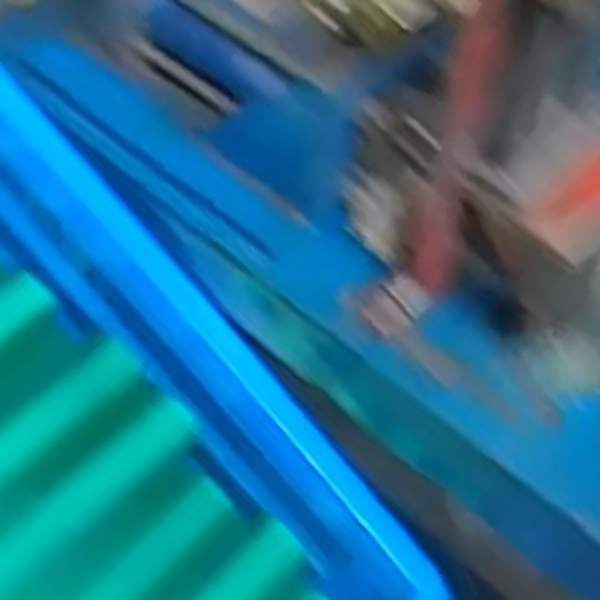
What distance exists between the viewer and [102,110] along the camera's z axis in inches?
31.43

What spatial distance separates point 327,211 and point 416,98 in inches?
3.28

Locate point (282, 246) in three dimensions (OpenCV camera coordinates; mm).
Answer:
(-11, -32, 711)

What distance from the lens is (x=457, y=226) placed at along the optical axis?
63.0 cm

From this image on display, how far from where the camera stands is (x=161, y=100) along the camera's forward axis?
30.49 inches

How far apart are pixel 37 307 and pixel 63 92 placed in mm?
150

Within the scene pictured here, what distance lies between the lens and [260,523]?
0.766 meters

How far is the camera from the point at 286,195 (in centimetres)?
70.2

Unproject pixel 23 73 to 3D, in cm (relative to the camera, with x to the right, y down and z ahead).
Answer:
(-19.3, -15.7, 81.7)

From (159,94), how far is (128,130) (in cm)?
3.5

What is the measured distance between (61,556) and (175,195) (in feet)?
0.787

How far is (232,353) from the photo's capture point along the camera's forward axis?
2.620 feet

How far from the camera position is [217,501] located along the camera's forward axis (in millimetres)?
757

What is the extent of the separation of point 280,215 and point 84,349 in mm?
162

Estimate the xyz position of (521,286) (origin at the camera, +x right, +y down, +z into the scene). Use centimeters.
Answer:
(11.3, -0.7, 61.0)

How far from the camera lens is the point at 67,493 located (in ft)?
2.355

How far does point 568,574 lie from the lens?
74.6 cm

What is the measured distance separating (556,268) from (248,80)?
218mm
